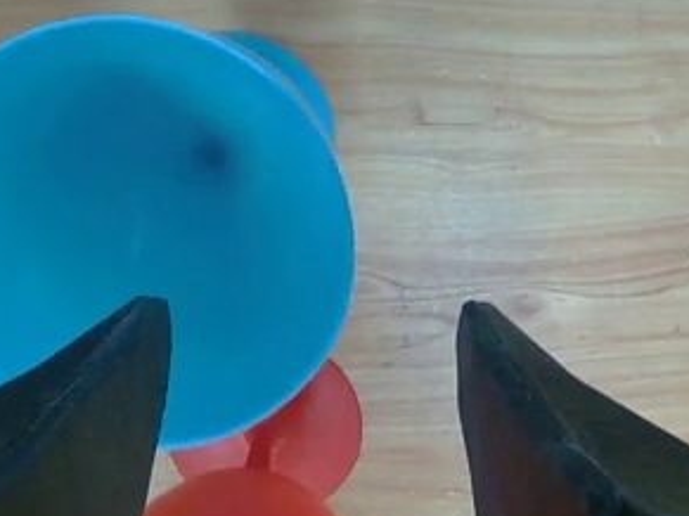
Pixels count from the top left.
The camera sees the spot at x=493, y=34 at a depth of 324 mm.
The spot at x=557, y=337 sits 352 mm from the camera.
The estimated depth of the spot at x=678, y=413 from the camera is 360 mm.
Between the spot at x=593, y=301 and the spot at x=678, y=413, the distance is 58 mm.
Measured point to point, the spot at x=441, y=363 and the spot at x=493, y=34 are 124 mm apart.
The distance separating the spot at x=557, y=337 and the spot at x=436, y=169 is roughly 80 mm.
